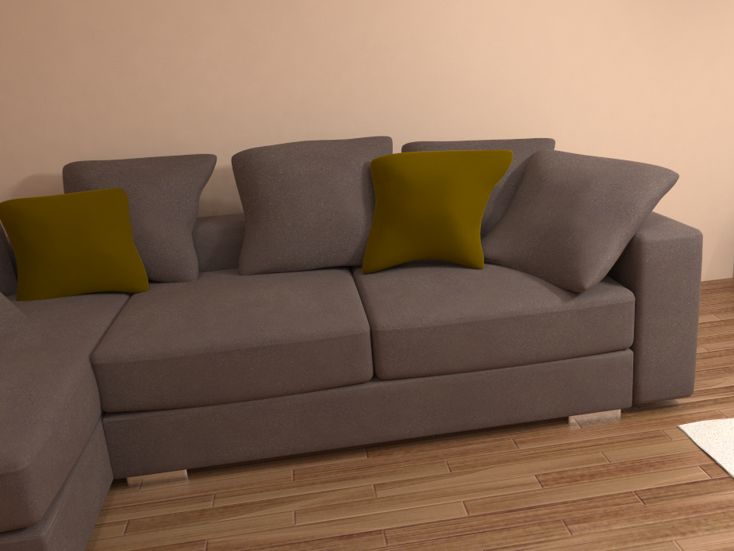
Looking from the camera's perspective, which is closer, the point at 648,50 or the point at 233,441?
the point at 233,441

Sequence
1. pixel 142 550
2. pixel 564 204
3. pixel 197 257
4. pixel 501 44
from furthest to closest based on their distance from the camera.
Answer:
pixel 501 44 > pixel 197 257 > pixel 564 204 > pixel 142 550

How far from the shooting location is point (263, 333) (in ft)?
8.33

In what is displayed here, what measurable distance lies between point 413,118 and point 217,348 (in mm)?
1877

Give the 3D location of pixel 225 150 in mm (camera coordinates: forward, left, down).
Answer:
(3742, 748, -663)

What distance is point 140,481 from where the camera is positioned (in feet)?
8.74

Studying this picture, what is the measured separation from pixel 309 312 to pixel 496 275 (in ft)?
2.58

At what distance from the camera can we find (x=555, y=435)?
2.75 metres

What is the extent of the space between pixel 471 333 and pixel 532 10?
6.64 feet

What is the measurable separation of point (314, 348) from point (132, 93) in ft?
6.18

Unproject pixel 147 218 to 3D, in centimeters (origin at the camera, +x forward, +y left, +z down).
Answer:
(323, 100, -26)

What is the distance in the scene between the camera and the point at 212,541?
2311 mm

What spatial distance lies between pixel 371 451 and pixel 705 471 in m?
1.21

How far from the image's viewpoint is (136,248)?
3.23 m

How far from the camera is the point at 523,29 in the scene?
3740mm

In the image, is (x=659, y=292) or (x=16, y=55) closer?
(x=659, y=292)

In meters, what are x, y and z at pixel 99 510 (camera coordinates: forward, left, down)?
(2.42, 0.91, 0.80)

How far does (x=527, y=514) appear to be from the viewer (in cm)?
230

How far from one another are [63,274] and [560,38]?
2774mm

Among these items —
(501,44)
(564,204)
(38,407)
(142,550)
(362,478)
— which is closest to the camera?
(38,407)

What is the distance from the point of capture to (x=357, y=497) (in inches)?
97.4

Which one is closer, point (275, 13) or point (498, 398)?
point (498, 398)

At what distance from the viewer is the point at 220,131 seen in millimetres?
3712
